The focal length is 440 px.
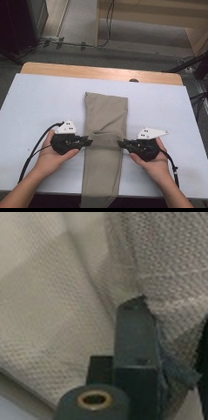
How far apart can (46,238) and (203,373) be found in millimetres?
101

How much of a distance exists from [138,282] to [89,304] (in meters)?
0.055

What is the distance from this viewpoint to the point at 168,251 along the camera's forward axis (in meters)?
0.098

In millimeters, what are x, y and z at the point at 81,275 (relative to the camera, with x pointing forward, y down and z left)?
(167, -15, 8)

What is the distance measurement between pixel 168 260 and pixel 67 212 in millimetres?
103

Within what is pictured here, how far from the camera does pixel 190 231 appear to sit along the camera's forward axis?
97 millimetres

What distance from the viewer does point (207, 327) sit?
98mm

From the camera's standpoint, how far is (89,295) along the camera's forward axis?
161 mm

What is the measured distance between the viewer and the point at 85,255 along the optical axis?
6.91 inches

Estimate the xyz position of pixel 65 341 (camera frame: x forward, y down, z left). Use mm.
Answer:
(148, 9, 13)

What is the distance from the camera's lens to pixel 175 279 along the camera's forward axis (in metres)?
0.099

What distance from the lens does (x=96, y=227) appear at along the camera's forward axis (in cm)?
18.7

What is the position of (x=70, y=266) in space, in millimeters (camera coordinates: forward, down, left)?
(169, -19, 12)

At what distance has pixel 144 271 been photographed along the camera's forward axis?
0.100m

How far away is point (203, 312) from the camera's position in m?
0.100
